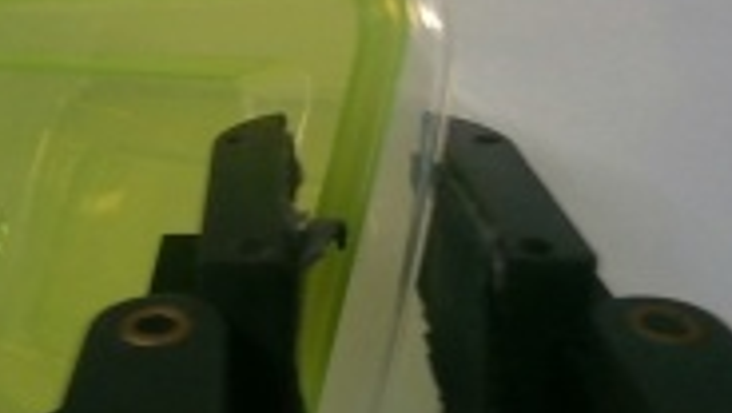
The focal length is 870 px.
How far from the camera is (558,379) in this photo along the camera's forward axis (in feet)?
0.255

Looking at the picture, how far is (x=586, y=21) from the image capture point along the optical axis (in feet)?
0.475

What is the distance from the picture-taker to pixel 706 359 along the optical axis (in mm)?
69

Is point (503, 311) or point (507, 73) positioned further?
point (507, 73)

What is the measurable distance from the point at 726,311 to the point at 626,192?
2.2 cm

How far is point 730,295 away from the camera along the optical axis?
124 mm

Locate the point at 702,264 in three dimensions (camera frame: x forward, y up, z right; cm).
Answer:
(12.7, -0.8, 4.7)

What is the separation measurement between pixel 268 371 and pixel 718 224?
0.078 m

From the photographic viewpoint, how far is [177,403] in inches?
2.45

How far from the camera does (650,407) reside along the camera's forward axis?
0.064 metres

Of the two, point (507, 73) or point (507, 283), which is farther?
point (507, 73)

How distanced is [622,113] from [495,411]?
0.241 feet

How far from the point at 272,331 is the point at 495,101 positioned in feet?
0.284

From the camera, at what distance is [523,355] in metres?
0.077

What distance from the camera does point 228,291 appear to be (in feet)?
0.244

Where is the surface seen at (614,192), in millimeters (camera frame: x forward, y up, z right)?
(136, 2, 37)

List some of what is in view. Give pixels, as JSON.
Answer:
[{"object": "lime-green lid", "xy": [37, 200]}]
